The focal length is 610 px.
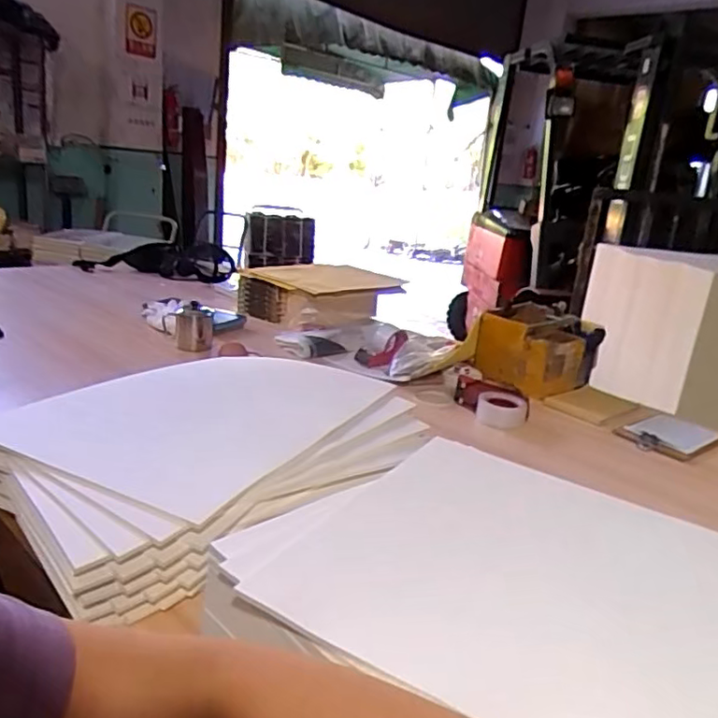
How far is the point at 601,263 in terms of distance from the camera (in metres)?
2.67

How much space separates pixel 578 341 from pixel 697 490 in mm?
415

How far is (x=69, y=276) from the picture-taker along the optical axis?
211.3 cm

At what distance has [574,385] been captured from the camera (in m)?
1.39

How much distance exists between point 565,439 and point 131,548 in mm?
856

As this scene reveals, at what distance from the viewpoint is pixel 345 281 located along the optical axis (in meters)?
1.75

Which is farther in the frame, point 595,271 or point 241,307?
point 595,271

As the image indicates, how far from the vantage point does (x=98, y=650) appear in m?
0.32

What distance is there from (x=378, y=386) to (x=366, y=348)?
48.4 centimetres

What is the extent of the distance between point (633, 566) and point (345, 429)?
1.360 feet

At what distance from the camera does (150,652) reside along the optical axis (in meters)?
0.33

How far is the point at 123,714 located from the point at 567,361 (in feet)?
3.96

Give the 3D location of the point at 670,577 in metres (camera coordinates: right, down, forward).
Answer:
(0.292, 0.204, 0.574)

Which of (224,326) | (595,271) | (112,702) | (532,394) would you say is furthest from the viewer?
(595,271)

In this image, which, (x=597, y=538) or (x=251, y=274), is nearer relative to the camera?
(x=597, y=538)

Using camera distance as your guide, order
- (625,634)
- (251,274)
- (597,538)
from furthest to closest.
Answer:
(251,274)
(597,538)
(625,634)

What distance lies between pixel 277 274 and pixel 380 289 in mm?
307

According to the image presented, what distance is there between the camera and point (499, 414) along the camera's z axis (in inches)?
47.38

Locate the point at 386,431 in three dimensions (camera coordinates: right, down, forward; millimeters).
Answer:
(41, 107, 909)

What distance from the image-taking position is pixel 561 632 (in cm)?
56.1

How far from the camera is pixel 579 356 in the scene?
135.6 cm

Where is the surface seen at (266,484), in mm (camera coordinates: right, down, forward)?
(-108, 148, 722)

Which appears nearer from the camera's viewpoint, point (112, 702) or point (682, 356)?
point (112, 702)
